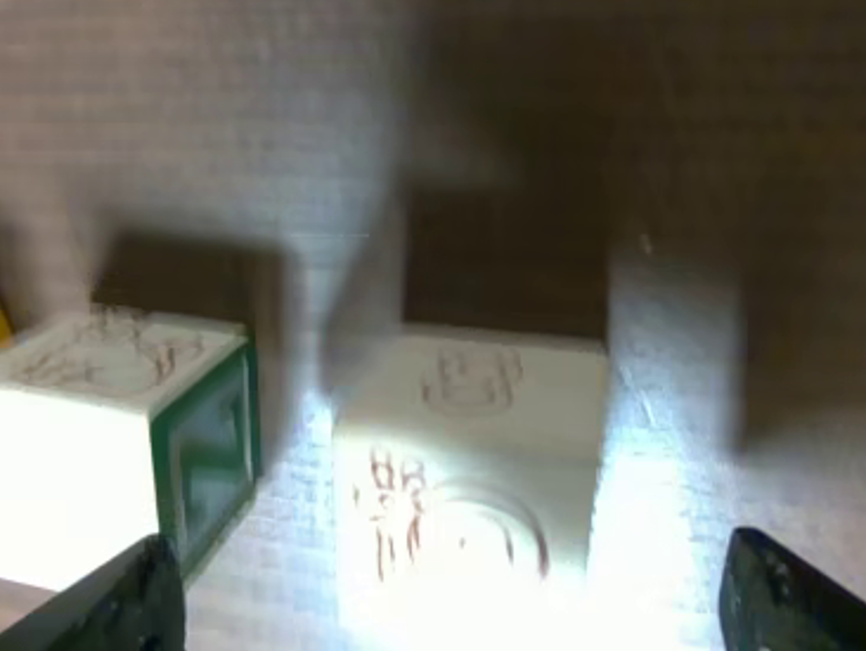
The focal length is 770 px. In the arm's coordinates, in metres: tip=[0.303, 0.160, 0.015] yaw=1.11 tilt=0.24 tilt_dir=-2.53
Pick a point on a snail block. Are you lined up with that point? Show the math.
Snail block: at (105, 417)
Going straight down, the gripper lands at: (436, 598)
Offset right in the image ≈ -0.039 m
Offset up in the image ≈ 0.023 m
Image right, in the arm's axes = (cos(yaw), sin(yaw)) = (cos(1.11), sin(1.11)) = (0.445, 0.896)
Image up, in the arm's axes = (-sin(yaw), cos(yaw)) = (-0.896, 0.445)
Move = offset right × image right + offset up × image up = -0.039 × (0.445, 0.896) + 0.023 × (-0.896, 0.445) = (-0.038, -0.025) m
New position = tip + move = (0.303, 0.160) + (-0.038, -0.025) = (0.265, 0.135) m
Length of the move = √((-0.038)² + (-0.025)²) = 0.045 m
Lined up (within 0.02 m)? 0.045 ≥ 0.02, so no
